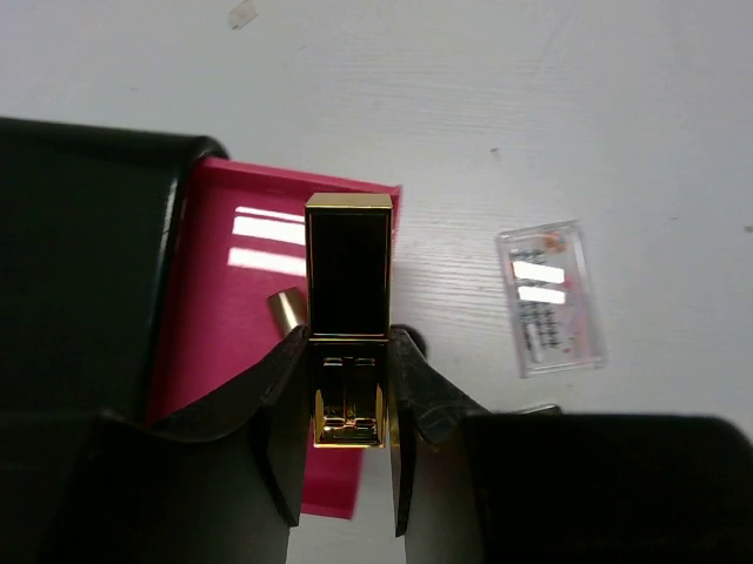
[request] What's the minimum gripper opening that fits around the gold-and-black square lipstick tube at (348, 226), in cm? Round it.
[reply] about 2 cm
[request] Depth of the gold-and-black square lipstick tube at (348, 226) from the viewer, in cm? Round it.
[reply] about 12 cm
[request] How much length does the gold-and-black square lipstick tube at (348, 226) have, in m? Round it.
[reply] about 0.08 m
